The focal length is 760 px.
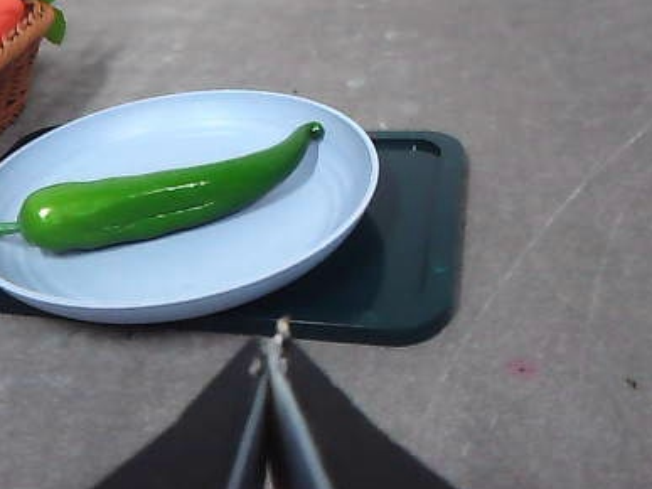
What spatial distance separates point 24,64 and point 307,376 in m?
0.44

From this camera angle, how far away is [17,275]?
0.33m

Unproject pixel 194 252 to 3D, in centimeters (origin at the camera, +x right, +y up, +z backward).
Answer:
(-6.1, -0.4, -35.1)

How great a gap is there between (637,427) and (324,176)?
18.4 cm

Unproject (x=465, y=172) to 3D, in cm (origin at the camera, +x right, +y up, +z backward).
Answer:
(7.2, 3.7, -39.8)

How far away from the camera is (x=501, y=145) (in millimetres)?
422

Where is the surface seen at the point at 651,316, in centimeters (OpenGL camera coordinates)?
(12.6, -2.8, -31.0)

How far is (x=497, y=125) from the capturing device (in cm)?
44.2

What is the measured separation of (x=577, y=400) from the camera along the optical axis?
0.914 ft

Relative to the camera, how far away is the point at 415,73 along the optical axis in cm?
50.7

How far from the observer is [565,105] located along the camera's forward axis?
1.488 ft

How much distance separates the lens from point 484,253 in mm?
348

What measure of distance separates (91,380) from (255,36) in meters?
0.36

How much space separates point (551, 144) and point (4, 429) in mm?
305

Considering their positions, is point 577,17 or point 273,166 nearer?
point 273,166

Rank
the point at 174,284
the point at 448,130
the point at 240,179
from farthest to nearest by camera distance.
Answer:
the point at 448,130 > the point at 240,179 > the point at 174,284

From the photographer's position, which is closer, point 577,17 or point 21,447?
point 21,447

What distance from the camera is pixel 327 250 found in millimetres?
310

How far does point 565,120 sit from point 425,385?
0.713 ft

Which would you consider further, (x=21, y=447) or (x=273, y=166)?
(x=273, y=166)

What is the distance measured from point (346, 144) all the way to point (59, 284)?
0.15m

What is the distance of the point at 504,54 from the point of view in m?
0.52

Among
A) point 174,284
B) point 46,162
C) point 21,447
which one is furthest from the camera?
point 46,162
